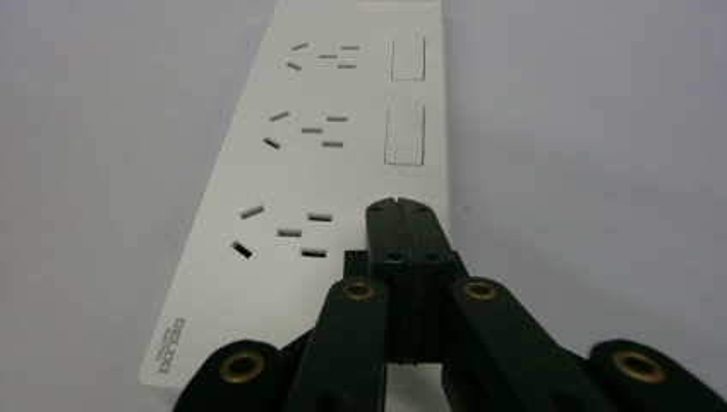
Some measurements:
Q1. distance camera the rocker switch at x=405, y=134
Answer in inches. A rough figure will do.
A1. 5 inches

